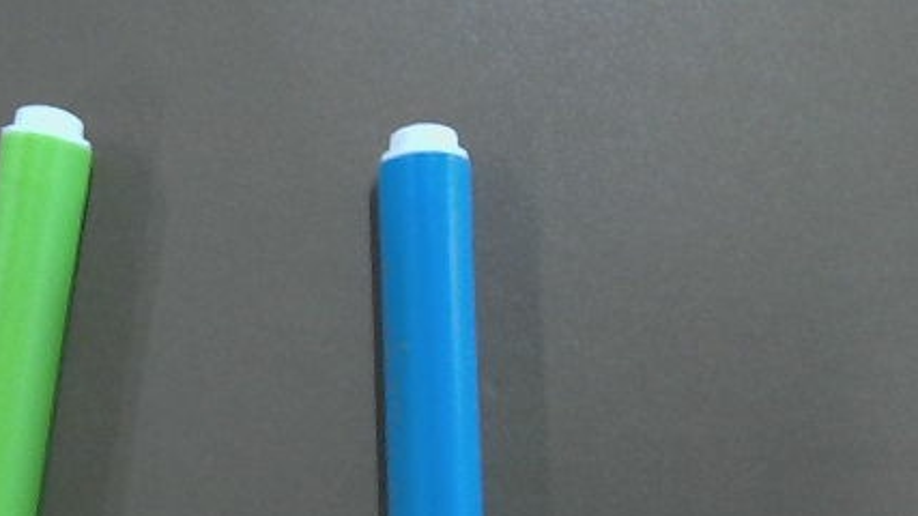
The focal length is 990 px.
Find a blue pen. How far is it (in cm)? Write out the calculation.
Location: (431, 459)
Opposite edges: (386, 465), (480, 462)
Span in pixels = √((480 - 386)² + (465 - 462)²) = 94 px
Physical span ≈ 1.6 cm
Distance from the camera = focal length × physical span / span in pixels = 990 × 1.6 / 94 = 16.9 cm
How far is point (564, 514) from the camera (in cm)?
17.2
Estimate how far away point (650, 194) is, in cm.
17.8
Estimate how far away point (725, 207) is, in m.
0.177
